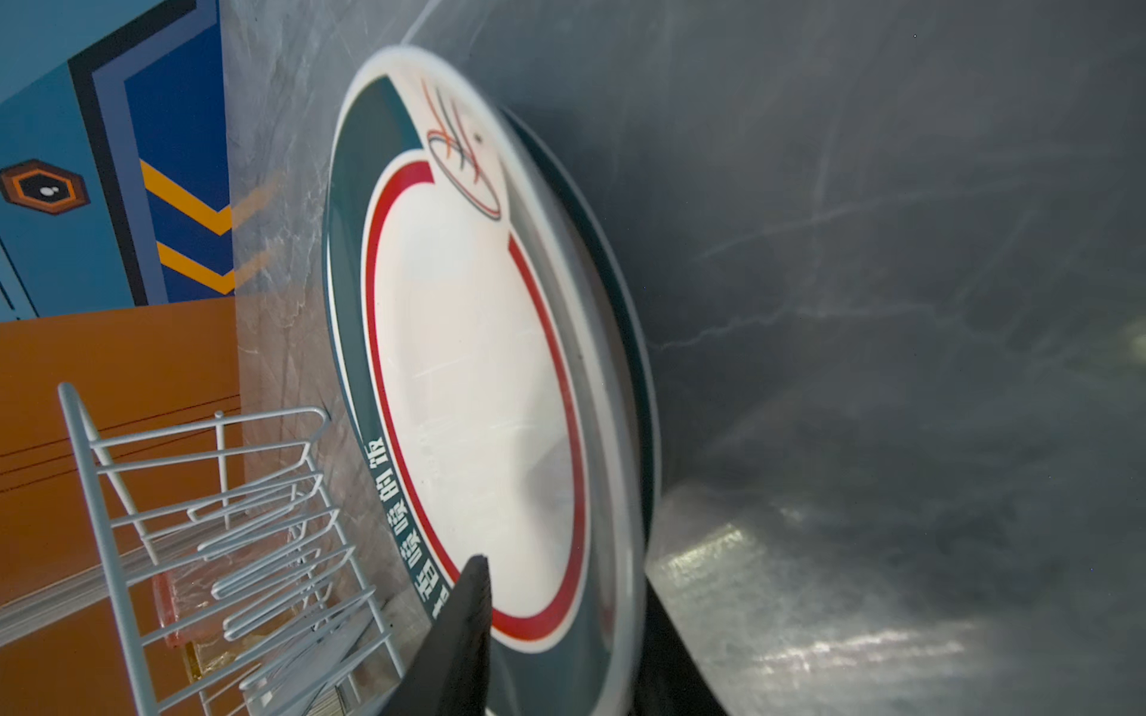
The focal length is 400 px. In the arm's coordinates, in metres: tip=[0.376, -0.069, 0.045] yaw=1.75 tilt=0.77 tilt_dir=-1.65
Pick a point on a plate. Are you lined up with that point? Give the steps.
Plate: at (483, 374)
Going straight down, the gripper lands at: (584, 548)
Offset right in the image ≈ -0.047 m
Offset up in the image ≈ 0.031 m
Image right, in the arm's axes = (cos(yaw), sin(yaw)) = (cos(1.75), sin(1.75)) = (-0.178, 0.984)
Image up, in the arm's axes = (-sin(yaw), cos(yaw)) = (-0.984, -0.178)
Move = offset right * image right + offset up * image up = -0.047 * (-0.178, 0.984) + 0.031 * (-0.984, -0.178) = (-0.022, -0.052) m
Target = tip + move = (0.376, -0.069) + (-0.022, -0.052) = (0.354, -0.121) m
Length of the move = sqrt((-0.022)^2 + (-0.052)^2) = 0.056 m
Lined up (within 0.02 m)? 0.056 >= 0.02, so no
